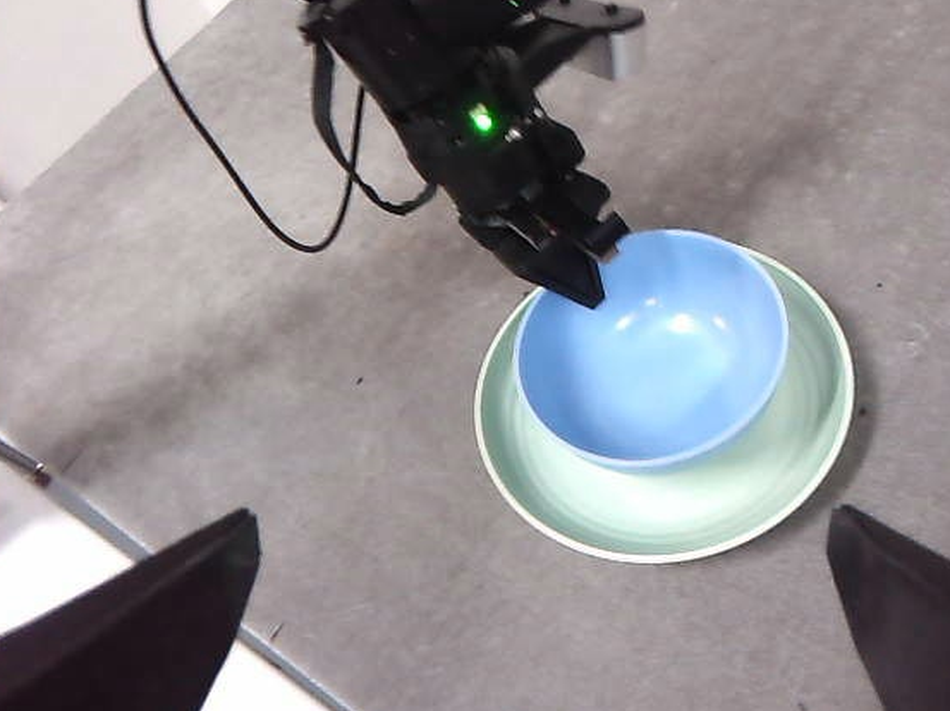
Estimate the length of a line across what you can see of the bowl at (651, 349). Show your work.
True size ≈ 13.6 cm
Edge pixels: (547, 427), (771, 276)
Size in pixels = √((771 - 547)² + (427 - 276)²) = 270 px
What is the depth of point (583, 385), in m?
0.43
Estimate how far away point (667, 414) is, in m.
0.42
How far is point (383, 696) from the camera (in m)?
0.38
